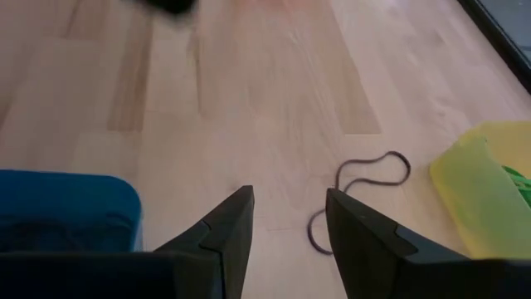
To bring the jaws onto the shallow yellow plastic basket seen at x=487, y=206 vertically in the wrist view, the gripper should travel 6.4 centimeters down.
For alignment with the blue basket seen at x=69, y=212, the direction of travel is left.
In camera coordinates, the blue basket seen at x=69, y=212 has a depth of 15.9 centimeters.
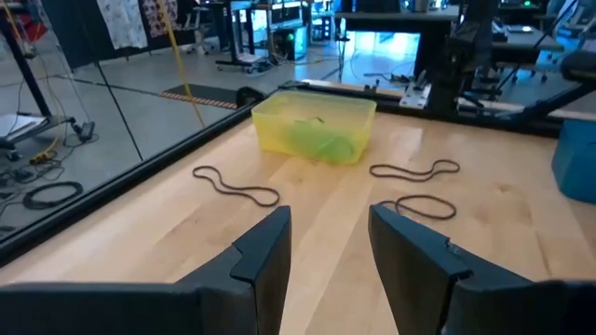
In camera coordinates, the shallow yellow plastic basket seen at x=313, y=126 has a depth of 45.2 centimeters.
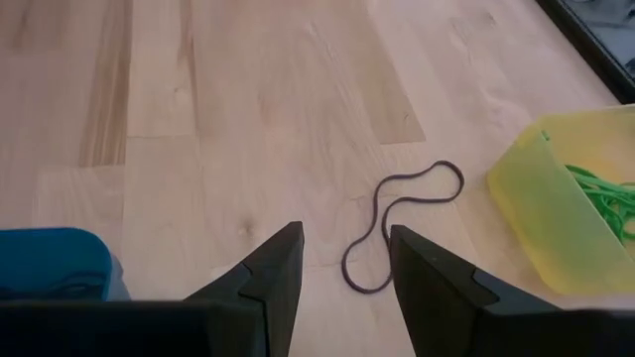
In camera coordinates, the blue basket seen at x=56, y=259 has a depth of 14.0 centimeters.
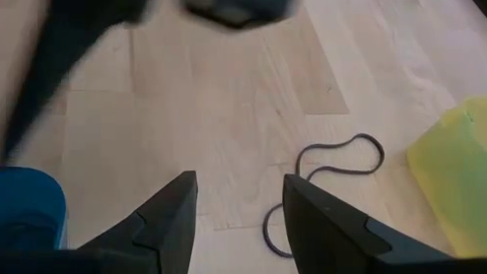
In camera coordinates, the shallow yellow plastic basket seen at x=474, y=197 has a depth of 22.1 centimeters.
